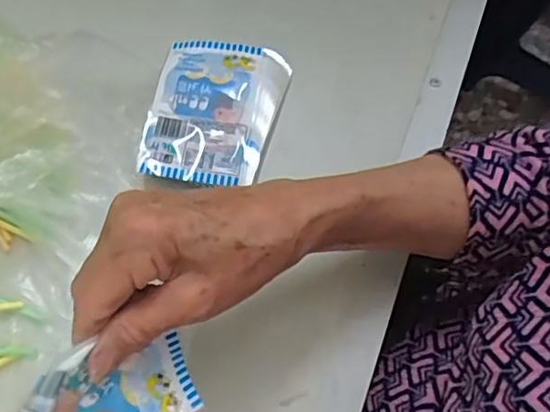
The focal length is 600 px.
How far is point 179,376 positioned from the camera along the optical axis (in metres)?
0.295

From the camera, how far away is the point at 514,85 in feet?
3.829

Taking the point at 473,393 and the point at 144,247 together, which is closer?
the point at 144,247

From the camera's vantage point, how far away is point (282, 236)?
0.863ft

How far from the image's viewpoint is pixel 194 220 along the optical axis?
25.2 centimetres

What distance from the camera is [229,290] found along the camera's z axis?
10.15 inches

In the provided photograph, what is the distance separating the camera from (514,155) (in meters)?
0.347

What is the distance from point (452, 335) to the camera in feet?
1.334

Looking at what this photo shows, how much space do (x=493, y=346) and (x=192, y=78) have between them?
0.240 meters

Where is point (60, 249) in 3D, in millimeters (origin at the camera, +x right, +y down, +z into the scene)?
(-130, 27, 351)

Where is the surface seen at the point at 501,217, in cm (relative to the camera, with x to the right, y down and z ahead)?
(11.8, 0.6, 33.5)

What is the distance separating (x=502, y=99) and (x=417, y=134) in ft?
2.706

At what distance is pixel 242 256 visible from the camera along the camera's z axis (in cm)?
25.5

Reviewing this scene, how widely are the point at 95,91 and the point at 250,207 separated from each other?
0.181 meters

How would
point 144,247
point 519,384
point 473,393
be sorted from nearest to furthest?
point 144,247 → point 519,384 → point 473,393

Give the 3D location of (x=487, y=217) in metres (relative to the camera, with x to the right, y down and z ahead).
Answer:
(0.110, 0.006, 0.332)

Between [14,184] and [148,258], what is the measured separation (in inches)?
5.13

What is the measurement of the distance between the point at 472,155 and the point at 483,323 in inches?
3.57

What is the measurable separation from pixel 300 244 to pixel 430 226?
0.086m

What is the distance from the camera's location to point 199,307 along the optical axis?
25.6 cm

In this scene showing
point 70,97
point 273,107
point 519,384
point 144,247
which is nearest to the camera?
point 144,247

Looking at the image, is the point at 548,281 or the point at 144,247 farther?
the point at 548,281

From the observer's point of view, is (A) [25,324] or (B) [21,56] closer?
(B) [21,56]
